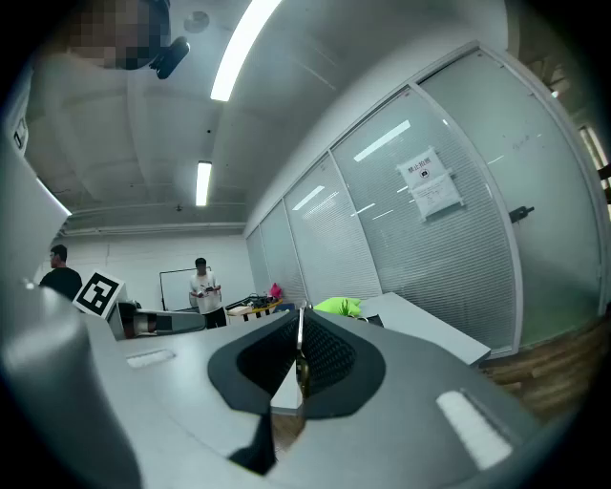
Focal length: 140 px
### What depth does the camera see the point at (x=313, y=144) at?
1.65 metres.

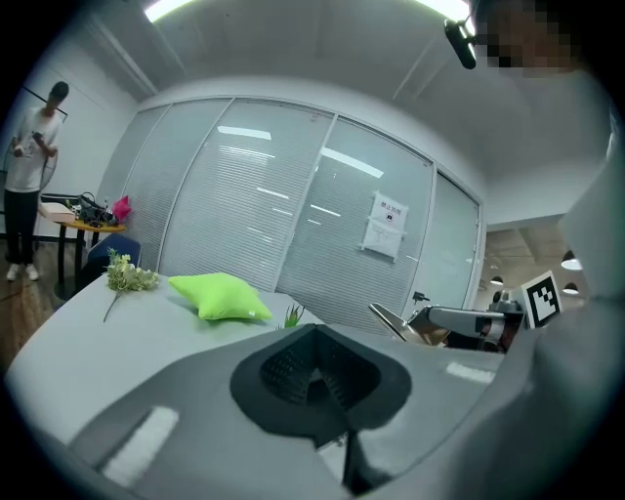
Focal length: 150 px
### What depth does the camera see the point at (x=285, y=173) at?
1.02 metres.

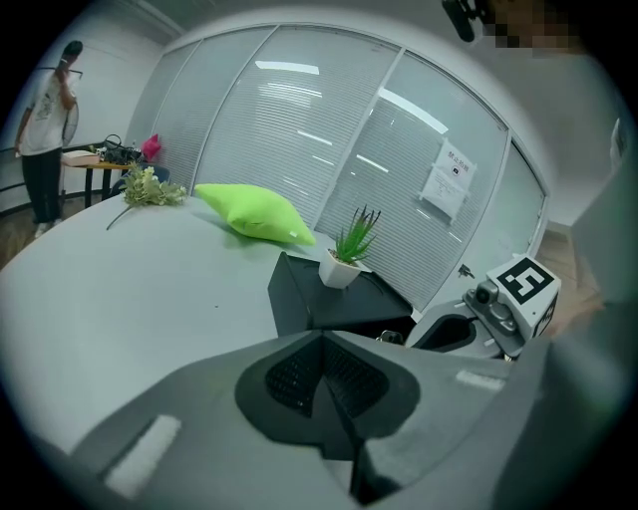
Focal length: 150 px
### What depth does the camera see the point at (x=327, y=184) at?
0.85 metres.

